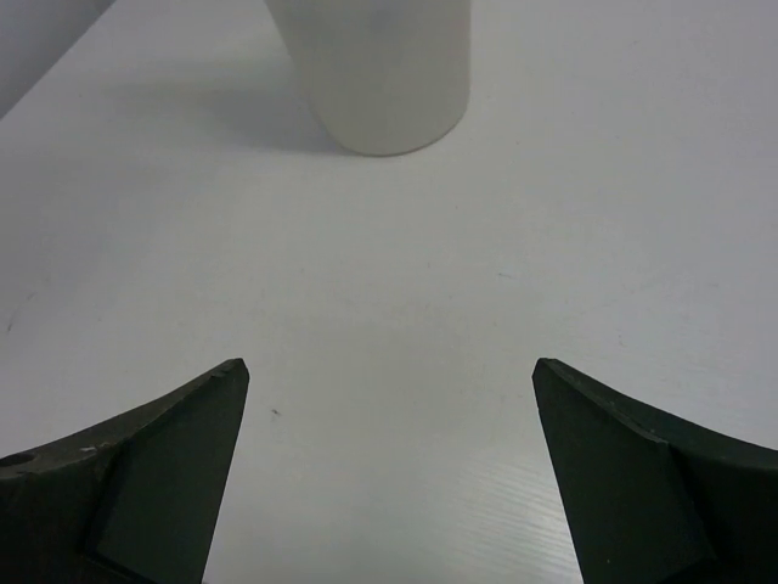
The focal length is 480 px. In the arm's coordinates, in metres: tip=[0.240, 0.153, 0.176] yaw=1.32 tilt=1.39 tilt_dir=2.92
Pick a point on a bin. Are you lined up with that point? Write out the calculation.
Bin: pixel (377, 73)
Spot straight below the gripper: (448, 479)
Gap right in the image ≈ -0.027 m
Gap up in the image ≈ 0.300 m
Image right, in the arm's axes = (cos(yaw), sin(yaw)) = (cos(1.32), sin(1.32)) = (0.248, 0.969)
Image up, in the arm's axes = (-sin(yaw), cos(yaw)) = (-0.969, 0.248)
Move = gap right × image right + gap up × image up = -0.027 × (0.248, 0.969) + 0.300 × (-0.969, 0.248) = (-0.297, 0.048) m
Target = tip + move = (0.240, 0.153) + (-0.297, 0.048) = (-0.057, 0.201) m
Length of the move = √((-0.297)² + 0.048²) = 0.301 m
Lined up (within 0.02 m)? 0.301 ≥ 0.02, so no
